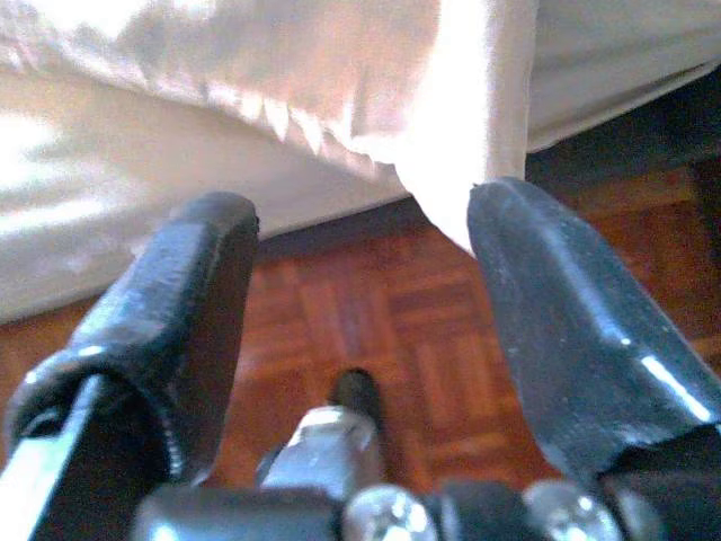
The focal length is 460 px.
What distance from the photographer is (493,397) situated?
71.5cm

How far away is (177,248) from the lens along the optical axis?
0.066m

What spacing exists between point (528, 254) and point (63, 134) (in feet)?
0.779

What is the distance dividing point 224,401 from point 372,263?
2.064 ft

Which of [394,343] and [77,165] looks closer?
[77,165]

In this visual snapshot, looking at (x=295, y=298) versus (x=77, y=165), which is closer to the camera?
(x=77, y=165)

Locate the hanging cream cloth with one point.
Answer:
(450,125)

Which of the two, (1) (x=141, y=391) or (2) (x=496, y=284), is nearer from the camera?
(1) (x=141, y=391)

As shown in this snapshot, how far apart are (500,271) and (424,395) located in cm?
67.2

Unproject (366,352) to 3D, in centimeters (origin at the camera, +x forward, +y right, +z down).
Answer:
(71.5, 2.0, 13.6)

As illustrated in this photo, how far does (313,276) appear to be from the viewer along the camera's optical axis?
705 millimetres

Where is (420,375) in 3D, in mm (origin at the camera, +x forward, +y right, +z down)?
(716, 107, 174)

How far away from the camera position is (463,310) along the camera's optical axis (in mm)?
706

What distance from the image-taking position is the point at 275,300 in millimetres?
710

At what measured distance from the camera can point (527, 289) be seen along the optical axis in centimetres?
7.3

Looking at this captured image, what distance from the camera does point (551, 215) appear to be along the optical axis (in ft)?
0.236

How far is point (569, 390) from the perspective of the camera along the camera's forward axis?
63 mm
